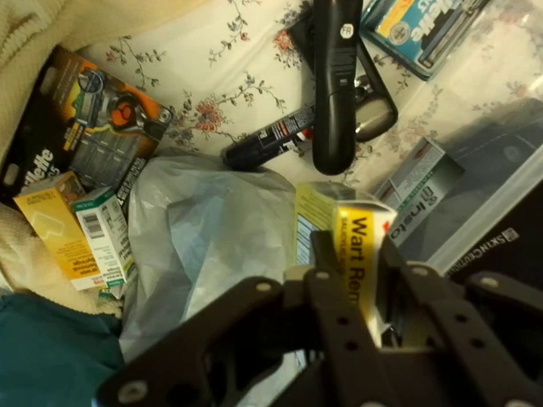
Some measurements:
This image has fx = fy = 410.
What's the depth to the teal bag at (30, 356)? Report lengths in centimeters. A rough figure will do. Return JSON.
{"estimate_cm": 44}
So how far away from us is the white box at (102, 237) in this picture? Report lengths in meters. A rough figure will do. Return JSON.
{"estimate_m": 0.45}
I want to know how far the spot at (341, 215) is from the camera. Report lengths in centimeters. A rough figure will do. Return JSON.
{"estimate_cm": 15}
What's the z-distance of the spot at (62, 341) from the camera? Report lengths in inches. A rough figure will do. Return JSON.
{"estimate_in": 19}
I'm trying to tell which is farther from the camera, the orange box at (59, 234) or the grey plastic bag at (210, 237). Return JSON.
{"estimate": "orange box"}
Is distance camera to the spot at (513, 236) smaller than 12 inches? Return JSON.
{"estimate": false}
